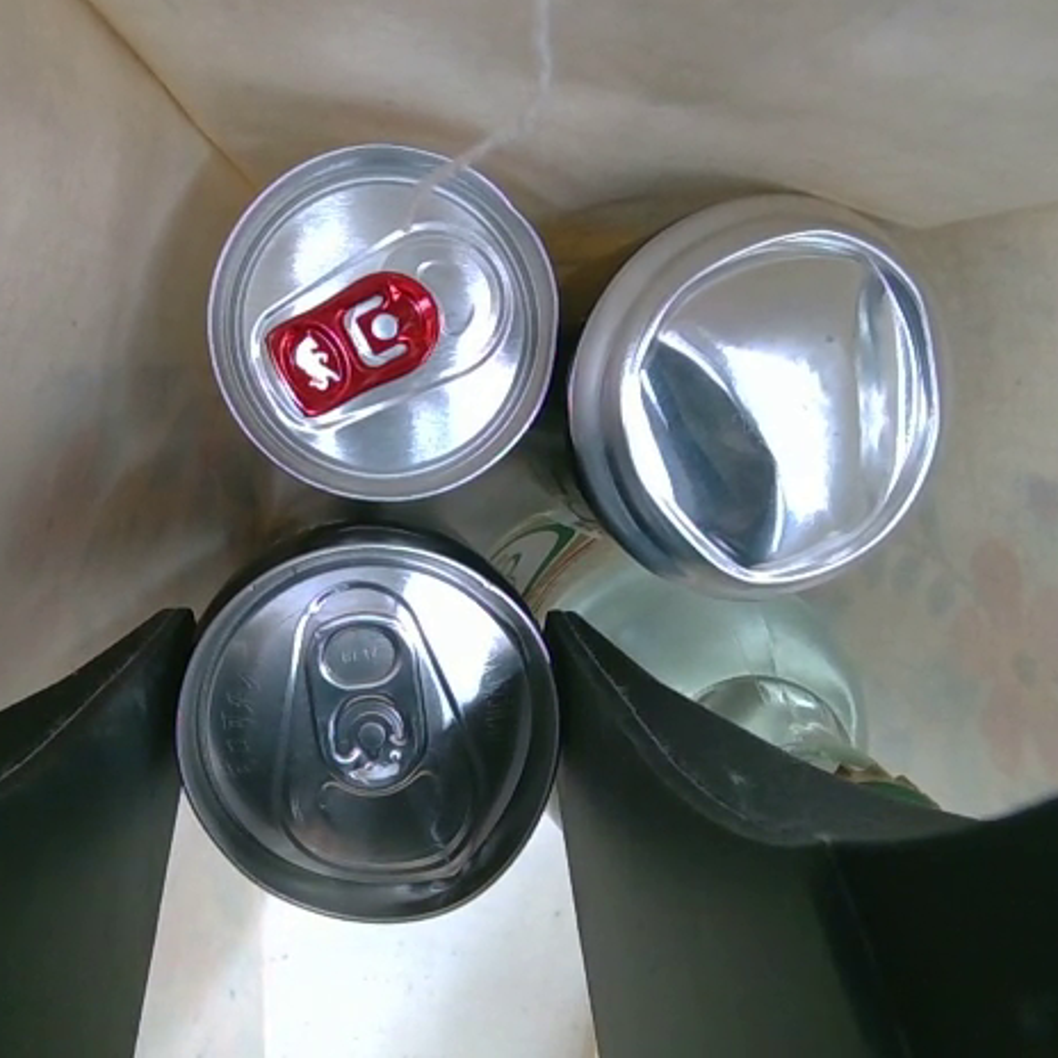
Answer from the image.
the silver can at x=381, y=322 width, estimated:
5.0 centimetres
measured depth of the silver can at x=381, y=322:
13.0 centimetres
